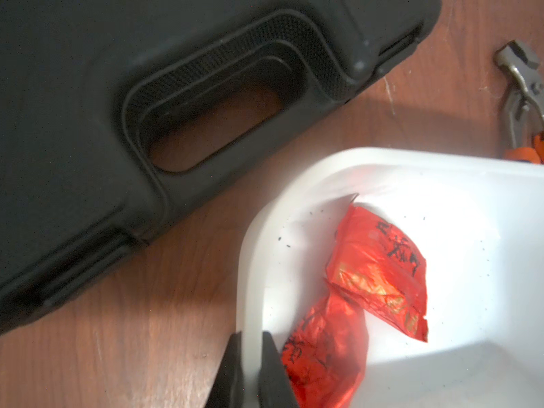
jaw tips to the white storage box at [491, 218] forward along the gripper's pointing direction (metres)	0.102
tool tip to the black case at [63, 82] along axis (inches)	0.7
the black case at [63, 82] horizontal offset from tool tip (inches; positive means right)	-2.3
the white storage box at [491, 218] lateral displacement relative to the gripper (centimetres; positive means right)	+19.7
